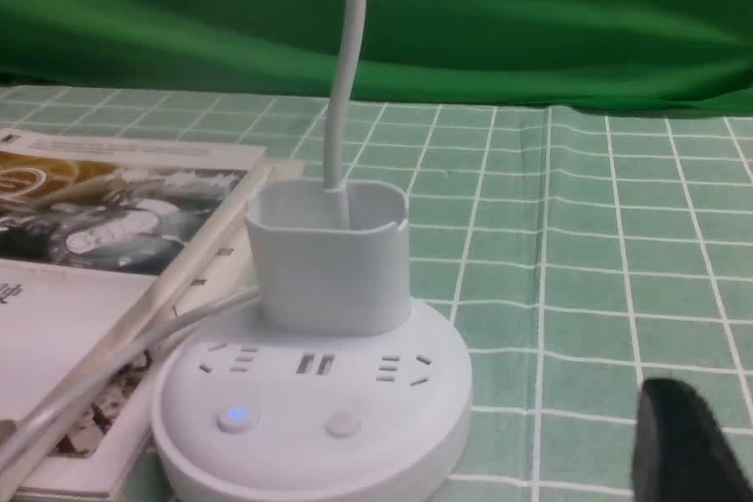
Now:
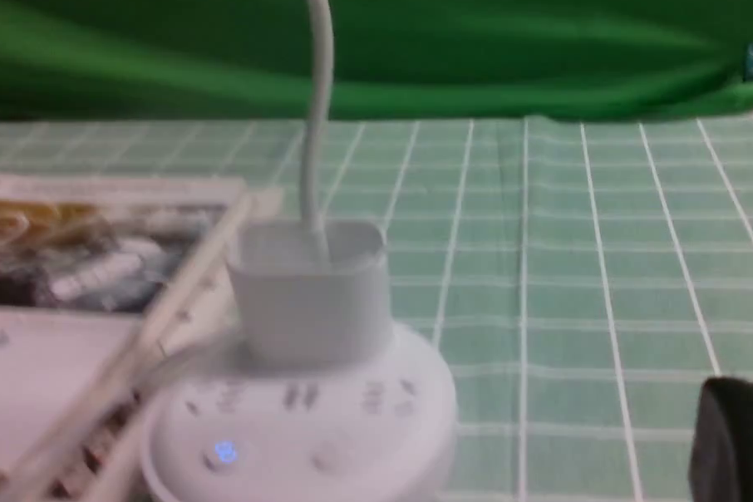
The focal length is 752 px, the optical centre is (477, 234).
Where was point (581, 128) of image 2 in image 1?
[605, 119]
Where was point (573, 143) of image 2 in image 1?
[597, 133]
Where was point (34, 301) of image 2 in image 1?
[47, 252]
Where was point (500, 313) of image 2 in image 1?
[518, 295]
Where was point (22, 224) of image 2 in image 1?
[40, 178]
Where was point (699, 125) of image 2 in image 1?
[726, 122]
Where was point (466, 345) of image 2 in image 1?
[483, 324]
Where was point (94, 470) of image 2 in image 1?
[103, 428]
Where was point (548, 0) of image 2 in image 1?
out of view
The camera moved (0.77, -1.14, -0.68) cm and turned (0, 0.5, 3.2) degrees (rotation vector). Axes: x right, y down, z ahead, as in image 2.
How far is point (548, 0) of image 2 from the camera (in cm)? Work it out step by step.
Match in image 1: out of view, so can't triangulate
Depth by eye ≈ 62.0 cm
